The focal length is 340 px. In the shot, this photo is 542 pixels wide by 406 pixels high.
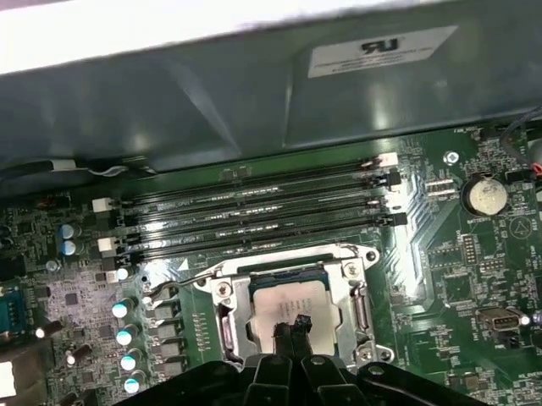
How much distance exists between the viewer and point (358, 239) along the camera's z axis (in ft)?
0.611

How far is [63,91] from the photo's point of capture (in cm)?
7.8

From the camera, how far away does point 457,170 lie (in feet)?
0.611

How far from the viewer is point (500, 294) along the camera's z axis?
0.609ft

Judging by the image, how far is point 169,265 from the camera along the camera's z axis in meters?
0.189

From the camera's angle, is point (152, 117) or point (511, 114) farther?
point (511, 114)

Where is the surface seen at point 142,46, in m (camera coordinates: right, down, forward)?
(-0.024, -0.030, 0.062)

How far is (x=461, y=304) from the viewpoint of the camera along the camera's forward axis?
18.6 cm

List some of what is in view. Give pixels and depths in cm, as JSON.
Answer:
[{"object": "motherboard socket", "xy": [221, 315], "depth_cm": 18.4}, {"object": "cpu", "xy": [284, 300], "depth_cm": 17.9}]

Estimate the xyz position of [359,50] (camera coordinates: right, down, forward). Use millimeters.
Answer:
(20, -35, 74)

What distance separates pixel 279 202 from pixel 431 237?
0.087 metres

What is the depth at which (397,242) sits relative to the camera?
0.612 ft

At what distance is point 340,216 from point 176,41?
0.140 meters

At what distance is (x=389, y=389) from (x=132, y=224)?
0.484 ft

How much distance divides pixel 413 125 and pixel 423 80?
0.234ft

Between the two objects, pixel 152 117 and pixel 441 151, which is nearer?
pixel 152 117

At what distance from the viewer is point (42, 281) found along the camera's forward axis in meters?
0.191
